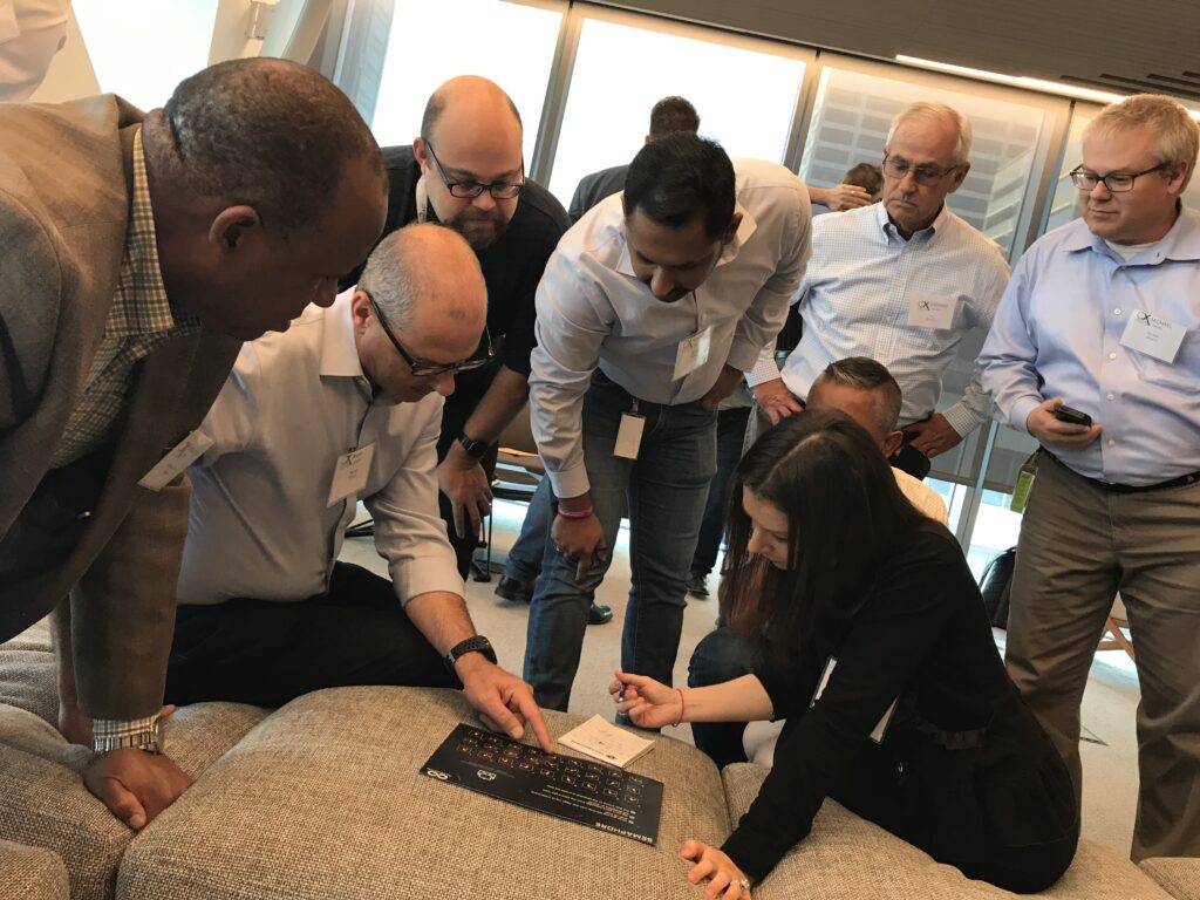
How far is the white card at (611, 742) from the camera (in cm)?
168.5
